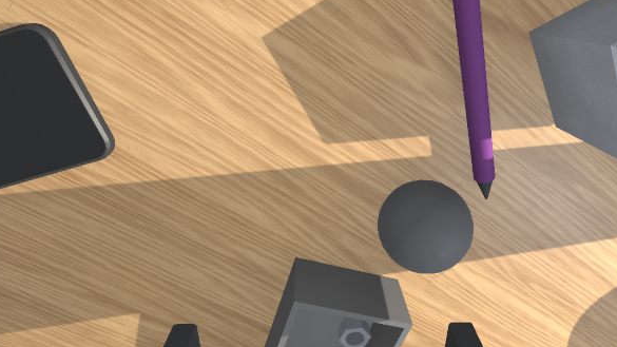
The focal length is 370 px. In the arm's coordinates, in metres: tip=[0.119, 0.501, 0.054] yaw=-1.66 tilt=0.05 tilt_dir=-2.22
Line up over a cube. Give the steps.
Cube: at (608, 70)
Spot straight below the gripper: (315, 204)
Error right in the image ~ 0.113 m
Error up in the image ~ 0.087 m
Image right, in the arm's axes = (cos(yaw), sin(yaw)) = (cos(-1.66), sin(-1.66)) = (-0.089, -0.996)
Image up, in the arm's axes = (-sin(yaw), cos(yaw)) = (0.996, -0.089)
Move = error right * image right + error up * image up = 0.113 * (-0.089, -0.996) + 0.087 * (0.996, -0.089) = (0.077, -0.120) m
New position = tip + move = (0.119, 0.501) + (0.077, -0.120) = (0.196, 0.381) m
Distance to move = sqrt(0.077**2 + (-0.120)**2) = 0.143 m
Already lined up (within 0.02 m)? 0.143 >= 0.02, so no
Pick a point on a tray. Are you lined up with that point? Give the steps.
Tray: at (338, 300)
Spot straight below the gripper: (315, 204)
Error right in the image ~ 0.012 m
Error up in the image ~ -0.046 m
Image right, in the arm's axes = (cos(yaw), sin(yaw)) = (cos(-1.66), sin(-1.66)) = (-0.089, -0.996)
Image up, in the arm's axes = (-sin(yaw), cos(yaw)) = (0.996, -0.089)
Move = error right * image right + error up * image up = 0.012 * (-0.089, -0.996) + (-0.046) * (0.996, -0.089) = (-0.047, -0.008) m
New position = tip + move = (0.119, 0.501) + (-0.047, -0.008) = (0.072, 0.493) m
Distance to move = sqrt((-0.047)**2 + (-0.008)**2) = 0.048 m
Lined up (within 0.02 m)? 0.048 >= 0.02, so no
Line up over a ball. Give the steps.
Ball: at (425, 227)
Spot straight below the gripper: (315, 204)
Error right in the image ~ 0.052 m
Error up in the image ~ 0.013 m (measured in the arm's xy plane; from this camera angle, the point appears below the landing spot)
Image right, in the arm's axes = (cos(yaw), sin(yaw)) = (cos(-1.66), sin(-1.66)) = (-0.089, -0.996)
Image up, in the arm's axes = (-sin(yaw), cos(yaw)) = (0.996, -0.089)
Move = error right * image right + error up * image up = 0.052 * (-0.089, -0.996) + 0.013 * (0.996, -0.089) = (0.008, -0.053) m
New position = tip + move = (0.119, 0.501) + (0.008, -0.053) = (0.127, 0.448) m
Distance to move = sqrt(0.008**2 + (-0.053)**2) = 0.054 m
Already lined up (within 0.02 m)? 0.054 >= 0.02, so no
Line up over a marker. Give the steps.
Marker: at (474, 79)
Spot straight below the gripper: (315, 204)
Error right in the image ~ 0.080 m
Error up in the image ~ 0.075 m
Image right, in the arm's axes = (cos(yaw), sin(yaw)) = (cos(-1.66), sin(-1.66)) = (-0.089, -0.996)
Image up, in the arm's axes = (-sin(yaw), cos(yaw)) = (0.996, -0.089)
Move = error right * image right + error up * image up = 0.080 * (-0.089, -0.996) + 0.075 * (0.996, -0.089) = (0.068, -0.086) m
New position = tip + move = (0.119, 0.501) + (0.068, -0.086) = (0.187, 0.415) m
Distance to move = sqrt(0.068**2 + (-0.086)**2) = 0.110 m
Already lined up (within 0.02 m)? 0.110 >= 0.02, so no
